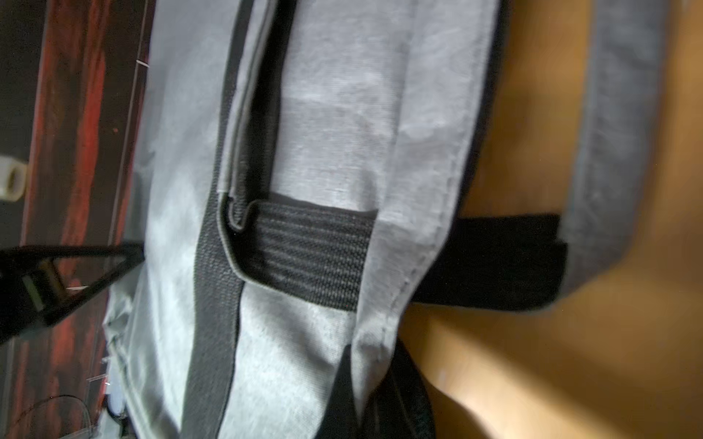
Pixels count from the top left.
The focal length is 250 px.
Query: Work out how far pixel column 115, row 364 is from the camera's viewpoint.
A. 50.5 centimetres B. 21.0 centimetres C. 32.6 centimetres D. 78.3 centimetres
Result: B
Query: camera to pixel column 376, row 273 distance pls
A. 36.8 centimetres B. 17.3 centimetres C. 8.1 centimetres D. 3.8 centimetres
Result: C
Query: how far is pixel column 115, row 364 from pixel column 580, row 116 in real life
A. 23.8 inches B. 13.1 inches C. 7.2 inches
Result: B
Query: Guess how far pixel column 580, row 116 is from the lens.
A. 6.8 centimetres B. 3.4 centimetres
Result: A
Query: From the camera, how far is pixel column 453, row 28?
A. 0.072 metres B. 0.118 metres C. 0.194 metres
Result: A
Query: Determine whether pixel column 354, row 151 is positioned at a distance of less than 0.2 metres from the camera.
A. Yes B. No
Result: A
